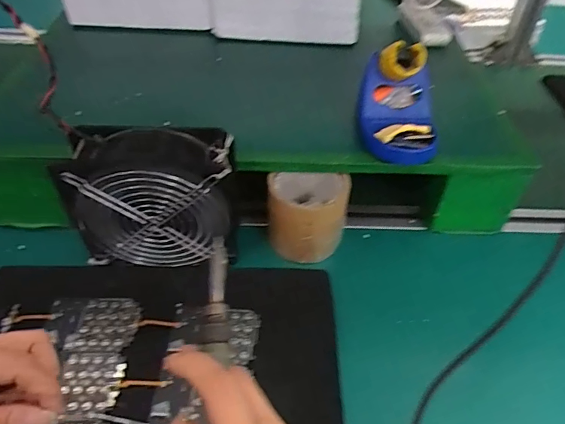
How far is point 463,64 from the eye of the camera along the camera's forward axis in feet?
2.11

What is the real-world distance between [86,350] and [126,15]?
1.647ft

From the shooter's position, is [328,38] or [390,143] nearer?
[390,143]

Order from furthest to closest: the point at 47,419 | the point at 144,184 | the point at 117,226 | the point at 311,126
1. the point at 311,126
2. the point at 117,226
3. the point at 144,184
4. the point at 47,419

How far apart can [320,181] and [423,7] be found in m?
0.34

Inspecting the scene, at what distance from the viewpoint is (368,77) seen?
1.531ft

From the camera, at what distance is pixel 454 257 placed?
20.65 inches

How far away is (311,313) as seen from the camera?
438 mm

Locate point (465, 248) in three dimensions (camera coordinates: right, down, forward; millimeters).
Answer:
(221, 45, 521)

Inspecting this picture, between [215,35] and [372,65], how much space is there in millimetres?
282

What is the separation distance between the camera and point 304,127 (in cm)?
70.1

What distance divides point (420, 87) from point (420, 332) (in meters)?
0.29

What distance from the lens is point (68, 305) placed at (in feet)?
1.45

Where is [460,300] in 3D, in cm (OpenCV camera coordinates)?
(21.7, 10.9, 52.7)

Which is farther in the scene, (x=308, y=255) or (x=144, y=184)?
(x=308, y=255)

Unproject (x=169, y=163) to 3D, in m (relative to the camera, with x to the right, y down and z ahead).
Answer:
(-0.095, -0.042, 0.379)

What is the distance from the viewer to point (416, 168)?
453 mm

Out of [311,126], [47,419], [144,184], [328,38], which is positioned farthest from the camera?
[311,126]

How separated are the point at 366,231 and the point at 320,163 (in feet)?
0.43

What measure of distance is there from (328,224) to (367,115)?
0.401ft

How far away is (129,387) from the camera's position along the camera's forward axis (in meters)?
0.39

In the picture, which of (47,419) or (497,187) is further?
(497,187)

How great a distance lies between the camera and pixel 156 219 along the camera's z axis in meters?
0.43
